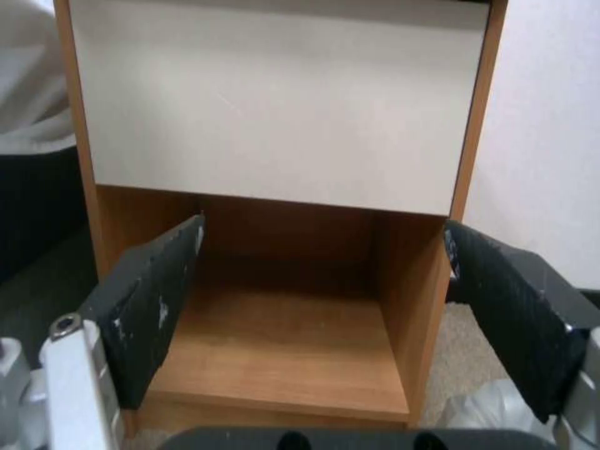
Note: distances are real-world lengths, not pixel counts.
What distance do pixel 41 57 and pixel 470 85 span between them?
0.419 meters

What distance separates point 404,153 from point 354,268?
0.402 m

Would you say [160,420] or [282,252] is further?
[282,252]

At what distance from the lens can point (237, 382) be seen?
435 millimetres

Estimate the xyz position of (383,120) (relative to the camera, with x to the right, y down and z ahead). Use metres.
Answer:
(0.076, -0.072, 0.278)

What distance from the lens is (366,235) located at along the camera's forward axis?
656 mm

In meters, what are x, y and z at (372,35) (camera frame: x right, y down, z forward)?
(0.061, -0.121, 0.257)

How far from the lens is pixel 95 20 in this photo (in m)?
0.270

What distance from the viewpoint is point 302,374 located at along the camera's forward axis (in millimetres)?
453

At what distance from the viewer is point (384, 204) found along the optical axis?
0.300 m

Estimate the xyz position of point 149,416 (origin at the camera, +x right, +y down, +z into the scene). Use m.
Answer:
(-0.218, 0.207, 0.436)

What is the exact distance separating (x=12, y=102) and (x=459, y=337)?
0.777 metres

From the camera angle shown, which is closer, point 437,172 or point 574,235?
point 437,172

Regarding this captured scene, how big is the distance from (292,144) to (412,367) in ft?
0.928

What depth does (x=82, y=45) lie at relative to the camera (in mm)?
276

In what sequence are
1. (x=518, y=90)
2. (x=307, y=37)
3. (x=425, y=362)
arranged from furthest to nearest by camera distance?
(x=518, y=90) > (x=425, y=362) > (x=307, y=37)

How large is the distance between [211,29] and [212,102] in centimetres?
4.6

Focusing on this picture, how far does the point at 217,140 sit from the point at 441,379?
534 millimetres

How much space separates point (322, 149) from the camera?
0.287 metres

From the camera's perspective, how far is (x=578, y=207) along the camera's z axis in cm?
60.5

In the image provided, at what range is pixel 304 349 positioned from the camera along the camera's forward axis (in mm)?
490

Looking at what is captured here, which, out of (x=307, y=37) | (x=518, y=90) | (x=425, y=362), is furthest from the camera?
(x=518, y=90)

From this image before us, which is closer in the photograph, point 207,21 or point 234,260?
point 207,21
